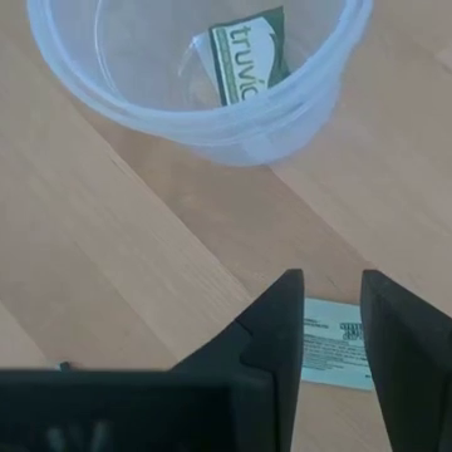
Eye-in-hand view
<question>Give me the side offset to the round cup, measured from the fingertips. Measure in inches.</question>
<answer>Left by 3.0in</answer>
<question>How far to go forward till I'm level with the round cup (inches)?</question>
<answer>3.1in</answer>
